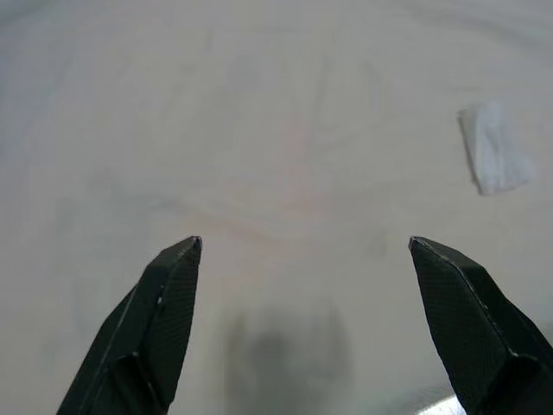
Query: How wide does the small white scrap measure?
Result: roughly 50 millimeters
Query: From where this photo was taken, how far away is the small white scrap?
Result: roughly 341 millimeters
